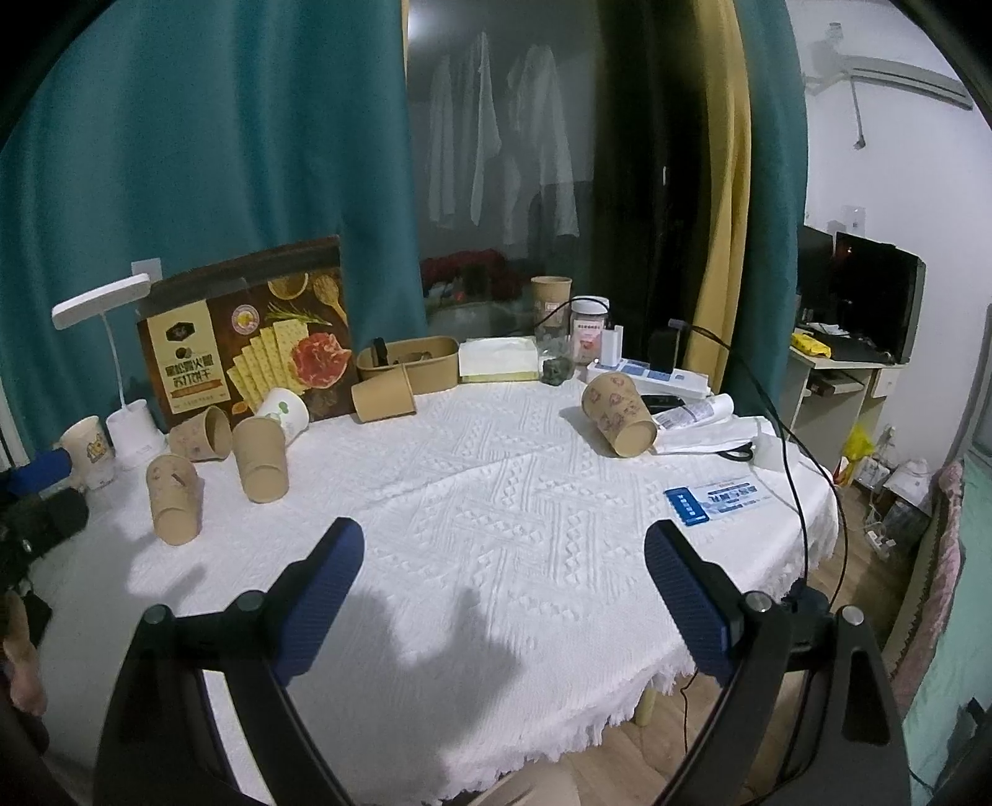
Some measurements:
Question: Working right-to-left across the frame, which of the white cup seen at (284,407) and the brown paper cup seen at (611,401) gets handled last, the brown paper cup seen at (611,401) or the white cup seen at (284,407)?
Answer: the white cup

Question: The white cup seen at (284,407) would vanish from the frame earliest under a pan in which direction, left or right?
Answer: right

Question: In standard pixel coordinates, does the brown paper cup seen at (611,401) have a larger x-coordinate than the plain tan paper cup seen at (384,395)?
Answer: yes

